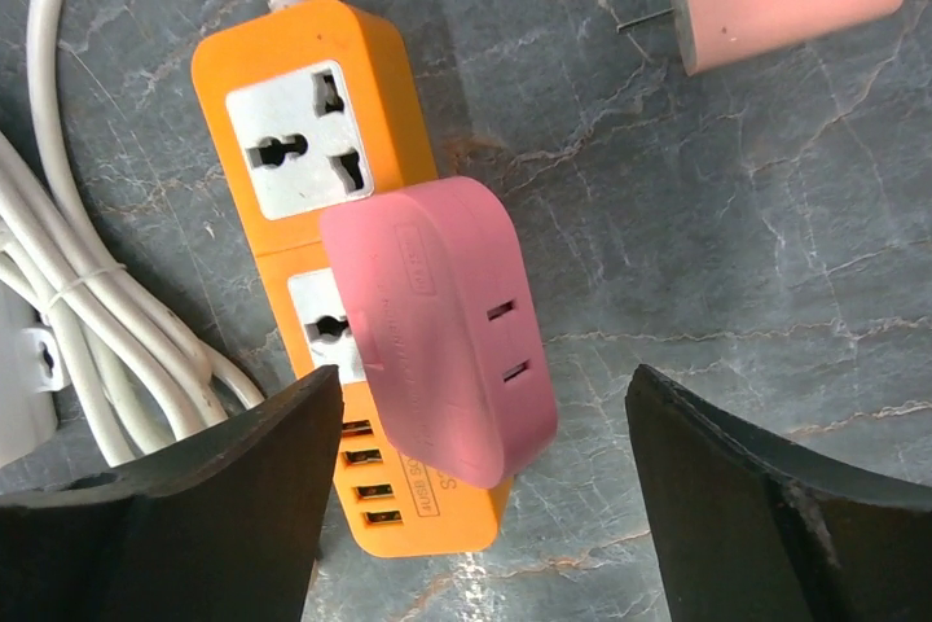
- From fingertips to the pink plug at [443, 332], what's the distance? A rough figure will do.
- 3 centimeters
